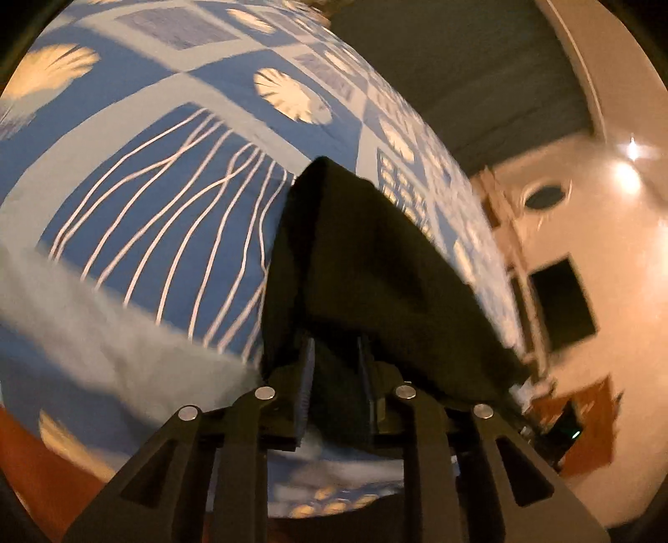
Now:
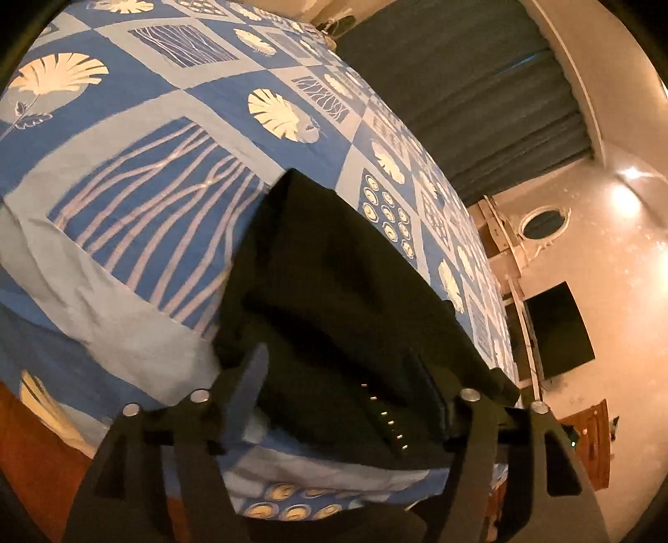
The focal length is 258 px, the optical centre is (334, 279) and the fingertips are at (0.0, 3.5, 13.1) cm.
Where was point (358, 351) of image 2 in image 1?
[402, 351]
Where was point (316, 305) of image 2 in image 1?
[363, 309]
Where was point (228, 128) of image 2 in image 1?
[240, 112]
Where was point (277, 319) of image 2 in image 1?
[324, 333]
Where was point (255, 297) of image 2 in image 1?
[299, 307]
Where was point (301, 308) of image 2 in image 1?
[348, 315]
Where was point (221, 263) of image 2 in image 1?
[257, 272]
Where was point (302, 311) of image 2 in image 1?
[350, 318]
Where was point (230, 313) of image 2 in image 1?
[272, 331]
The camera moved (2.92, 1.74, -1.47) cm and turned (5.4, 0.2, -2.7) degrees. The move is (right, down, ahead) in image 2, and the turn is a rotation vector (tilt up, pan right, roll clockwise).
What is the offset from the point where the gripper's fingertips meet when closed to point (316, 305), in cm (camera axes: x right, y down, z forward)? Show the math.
In image 1: (363, 309)
Lens distortion: small
With the camera's turn undone = (363, 309) rotated by (-5.4, -0.2, 2.7) degrees = (360, 335)
Parallax in x = 360 - 316 = 44 px
Pixels from centre = 360 - 334 = 26 px
Depth = (focal length * move right - pixels from centre * move ahead) / parallax = (258 * 2.92 - 26 * (-1.47)) / 44 = (753.36 - (-38.22)) / 44 = 791.58 / 44 = 18.0 cm
Right of the camera = (x - centre x) * depth / focal length = (316 - 334) * 18.0 / 258 = -1.3 cm
Down from the camera = (y - centre y) * depth / focal length = (305 - 279) * 18.0 / 258 = 1.8 cm
Offset = (right, down, depth) - fingertips = (-1.3, 1.8, 18.0) - (0.0, 3.5, 13.1) = (-1.3, -1.7, 4.9) cm
If I closed now, would that point be between the fingertips? no
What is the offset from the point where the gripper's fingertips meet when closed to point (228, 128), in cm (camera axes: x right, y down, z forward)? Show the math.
In image 1: (240, 112)
Lens distortion: too large to triangulate
Estimated depth ≈ 21.6 cm
Right of the camera ≈ -10.9 cm
Down from the camera ≈ -15.7 cm
Offset = (right, down, depth) - fingertips = (-10.9, -15.7, 21.6) - (0.0, 3.5, 13.1) = (-10.9, -19.2, 8.5) cm
If I closed now, would that point be between the fingertips? no
